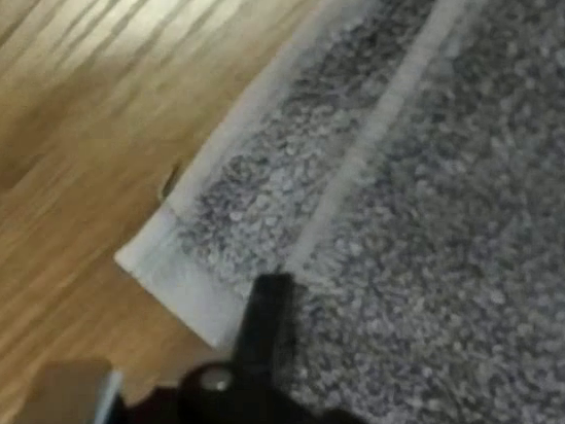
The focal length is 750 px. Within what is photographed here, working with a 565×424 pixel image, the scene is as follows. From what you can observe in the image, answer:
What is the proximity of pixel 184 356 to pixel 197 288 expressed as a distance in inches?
0.65

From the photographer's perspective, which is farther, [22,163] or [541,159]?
[22,163]

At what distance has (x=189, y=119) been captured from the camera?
0.510 ft

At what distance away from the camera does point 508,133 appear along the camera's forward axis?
14.1cm

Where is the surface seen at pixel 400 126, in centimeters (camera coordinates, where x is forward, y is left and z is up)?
(14.6, -2.3, 1.7)

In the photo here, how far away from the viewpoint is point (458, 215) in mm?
147

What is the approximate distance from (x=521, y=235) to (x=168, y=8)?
3.24 inches

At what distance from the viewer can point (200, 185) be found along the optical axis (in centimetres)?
15.8

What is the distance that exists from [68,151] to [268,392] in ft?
0.251

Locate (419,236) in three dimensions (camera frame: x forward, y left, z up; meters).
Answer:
(0.150, -0.028, -0.005)

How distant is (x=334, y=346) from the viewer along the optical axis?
0.520 feet

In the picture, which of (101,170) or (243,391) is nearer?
(243,391)

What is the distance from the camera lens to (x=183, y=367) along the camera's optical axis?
6.68 inches

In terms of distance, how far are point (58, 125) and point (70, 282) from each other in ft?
0.112

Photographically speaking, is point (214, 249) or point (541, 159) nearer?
point (541, 159)

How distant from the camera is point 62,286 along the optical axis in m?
0.171

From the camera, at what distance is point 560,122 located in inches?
5.42

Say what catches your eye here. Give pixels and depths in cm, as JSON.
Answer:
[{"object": "table", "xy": [25, 48], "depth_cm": 16.0}]
